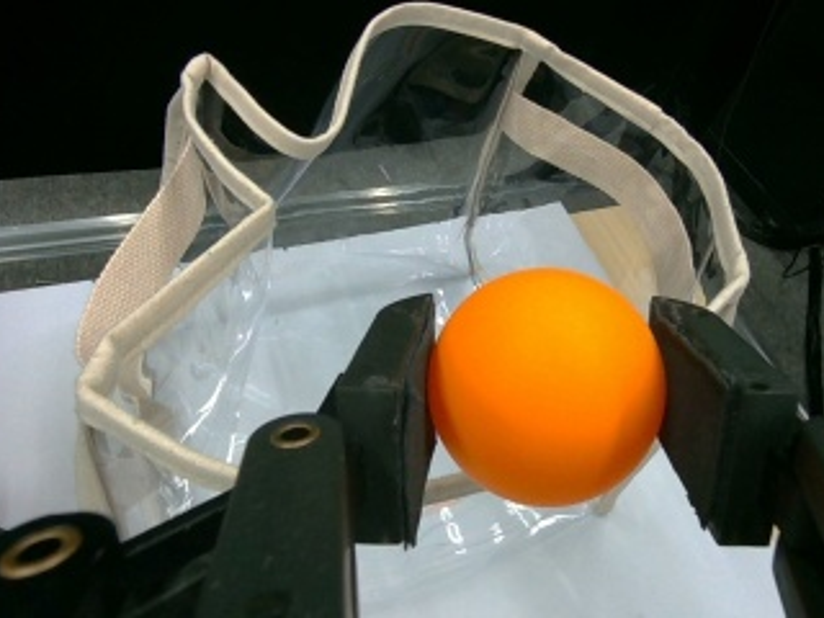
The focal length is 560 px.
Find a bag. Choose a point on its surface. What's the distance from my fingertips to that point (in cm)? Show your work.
Where the fingertips would meet: at (540, 340), depth ≈ 11.2 cm
Bag: at (482, 166), depth ≈ 34.2 cm
Ahead = object depth − fingertip depth = 34.2 − 11.2 = 23.0 cm
Right of the fingertips ≈ -1.7 cm
Down from the fingertips ≈ -9.3 cm
Distance = √(ahead² + right² + down²) = √(23.0² + (-1.7)² + (-9.3)²) = 24.9 cm
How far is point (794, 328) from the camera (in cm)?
137.4
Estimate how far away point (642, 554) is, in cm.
34.0
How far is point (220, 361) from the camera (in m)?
0.36
